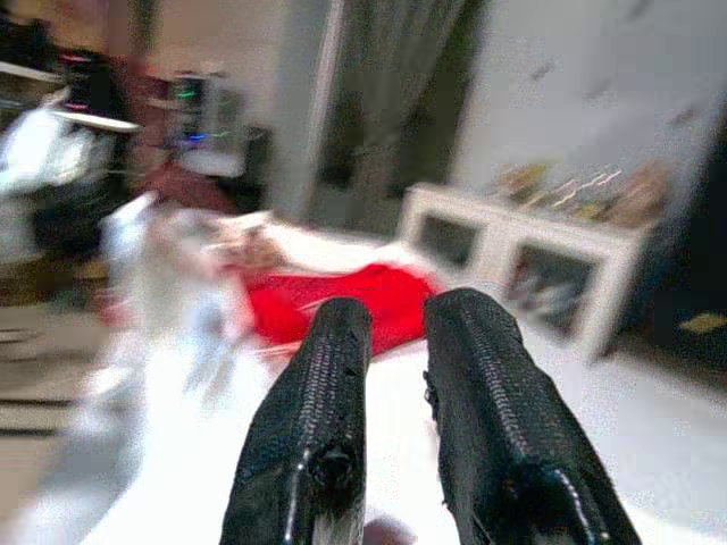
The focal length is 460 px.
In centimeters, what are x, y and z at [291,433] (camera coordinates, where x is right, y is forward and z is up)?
(-0.9, 6.0, -2.2)

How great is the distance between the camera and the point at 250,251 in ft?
2.967

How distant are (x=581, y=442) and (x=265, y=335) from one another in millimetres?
469

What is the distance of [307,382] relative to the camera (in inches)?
2.64

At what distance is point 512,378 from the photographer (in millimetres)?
65

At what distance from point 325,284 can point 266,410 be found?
2.389 ft

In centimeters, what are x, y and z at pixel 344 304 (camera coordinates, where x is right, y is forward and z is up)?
(-0.3, 9.3, -0.8)

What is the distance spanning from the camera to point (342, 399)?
0.065 meters

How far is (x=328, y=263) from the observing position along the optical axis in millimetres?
967

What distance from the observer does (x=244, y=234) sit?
966 millimetres

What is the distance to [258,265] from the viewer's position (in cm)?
87.9

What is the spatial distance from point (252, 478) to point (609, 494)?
0.044 m

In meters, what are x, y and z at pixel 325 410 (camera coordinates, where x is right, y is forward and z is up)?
(-0.005, 0.063, -0.020)

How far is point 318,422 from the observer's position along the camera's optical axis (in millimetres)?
61

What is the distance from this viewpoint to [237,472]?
2.39 inches
